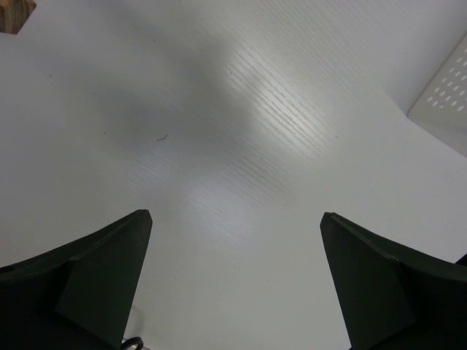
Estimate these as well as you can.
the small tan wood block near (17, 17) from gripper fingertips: 0.22 meters
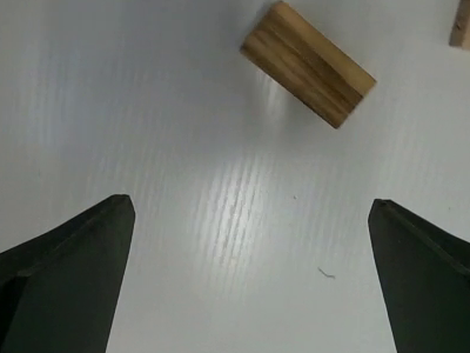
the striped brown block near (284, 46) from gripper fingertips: 0.09 meters
